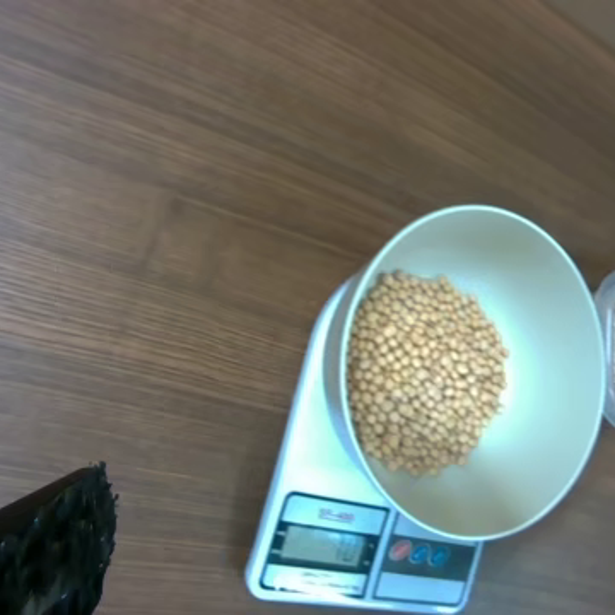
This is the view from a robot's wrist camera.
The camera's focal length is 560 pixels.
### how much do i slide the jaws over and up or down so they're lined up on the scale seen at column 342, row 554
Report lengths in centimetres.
left: 2.4; down: 20.0

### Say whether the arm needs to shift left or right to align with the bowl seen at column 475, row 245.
right

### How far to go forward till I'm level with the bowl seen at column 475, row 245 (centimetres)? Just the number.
23.8

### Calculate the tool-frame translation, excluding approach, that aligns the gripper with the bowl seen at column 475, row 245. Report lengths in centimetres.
right: 5.4; down: 3.7

